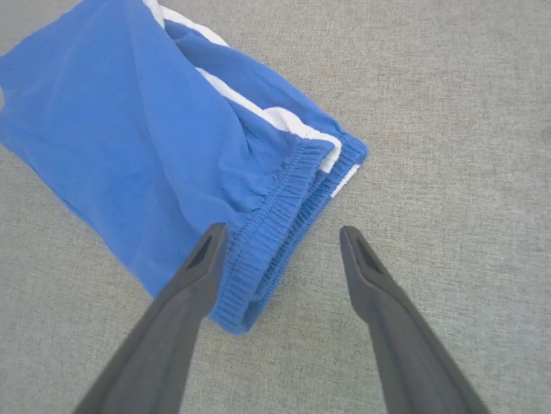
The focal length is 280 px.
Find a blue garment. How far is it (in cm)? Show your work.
Pixel: (167, 134)
Endpoints: (97, 232), (224, 43)
Span in pixels = √((224 − 97)² + (232 − 43)²) = 228 px
True span ≈ 13.2 cm
Depth = focal length × true span ÷ span in pixels = 280 × 13.2 ÷ 228 = 16.2 cm
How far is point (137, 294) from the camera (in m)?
0.171
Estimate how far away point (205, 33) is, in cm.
19.6
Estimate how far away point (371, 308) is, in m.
0.077
